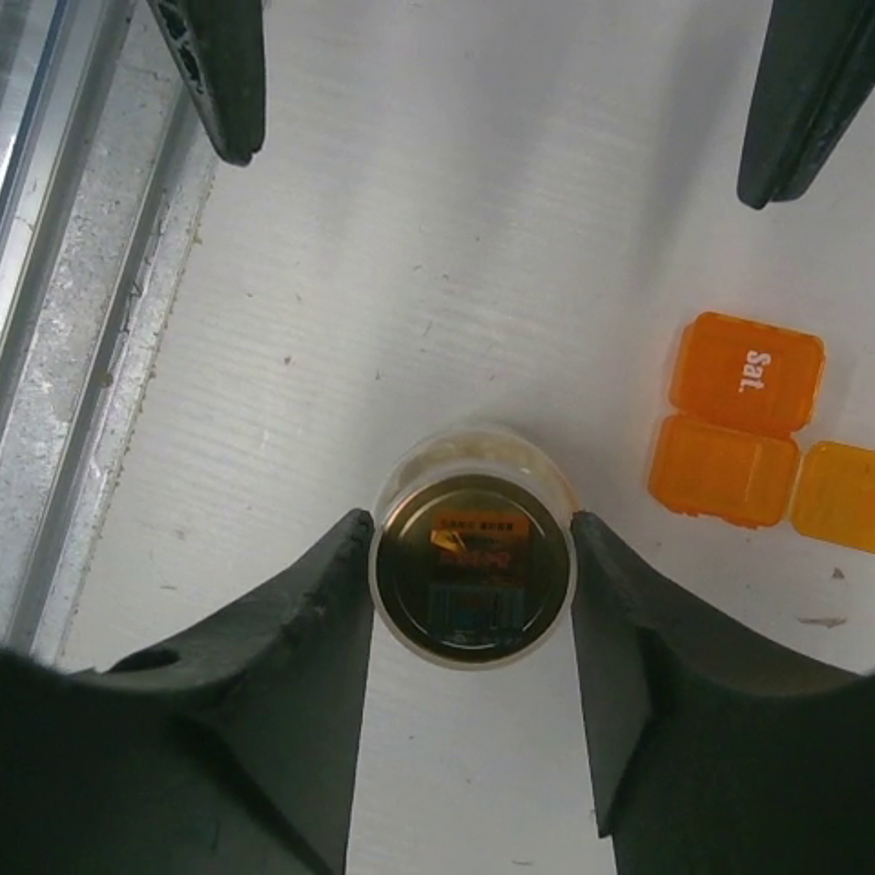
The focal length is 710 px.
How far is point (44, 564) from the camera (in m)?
0.23
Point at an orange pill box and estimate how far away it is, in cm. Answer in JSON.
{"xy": [748, 374], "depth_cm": 20.2}
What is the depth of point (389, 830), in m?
0.23
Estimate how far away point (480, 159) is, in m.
0.22
